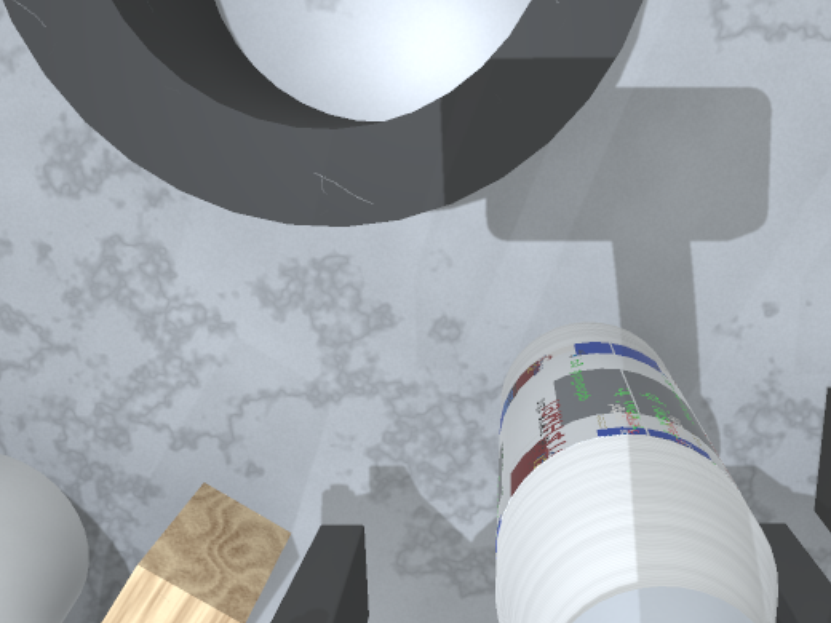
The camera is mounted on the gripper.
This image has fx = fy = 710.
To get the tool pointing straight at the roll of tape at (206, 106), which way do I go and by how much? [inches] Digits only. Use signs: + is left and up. +2.3, +3.7
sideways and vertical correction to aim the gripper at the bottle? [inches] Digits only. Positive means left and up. -0.2, +1.6
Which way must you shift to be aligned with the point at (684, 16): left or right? right
